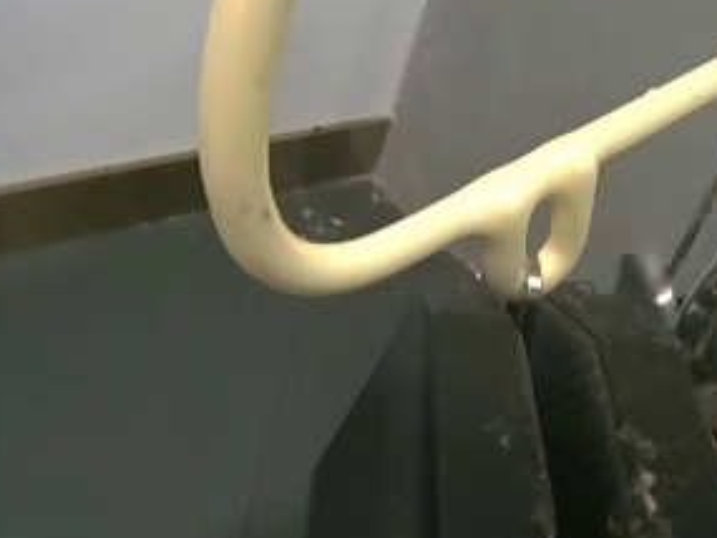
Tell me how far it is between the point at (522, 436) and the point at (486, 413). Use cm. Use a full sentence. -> Taking depth into account, the point at (522, 436) and the point at (486, 413) are 0.3 cm apart.
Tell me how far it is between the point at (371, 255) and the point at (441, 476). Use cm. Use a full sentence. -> Taking depth into account, the point at (371, 255) and the point at (441, 476) are 3.1 cm apart.
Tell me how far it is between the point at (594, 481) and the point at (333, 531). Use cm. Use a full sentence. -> Taking depth into account, the point at (594, 481) and the point at (333, 531) are 1.9 cm apart.
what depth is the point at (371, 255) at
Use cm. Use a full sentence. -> From the lens, the point at (371, 255) is about 9.2 cm away.
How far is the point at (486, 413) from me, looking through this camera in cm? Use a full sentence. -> From the viewpoint of this photo, the point at (486, 413) is 7.1 cm away.
